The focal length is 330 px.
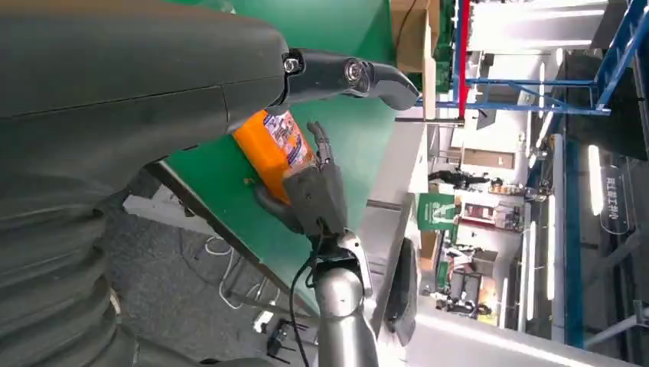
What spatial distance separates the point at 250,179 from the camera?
460 mm

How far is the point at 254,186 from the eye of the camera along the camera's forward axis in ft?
1.535

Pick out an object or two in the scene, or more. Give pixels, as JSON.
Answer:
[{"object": "bottle", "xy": [272, 149]}]
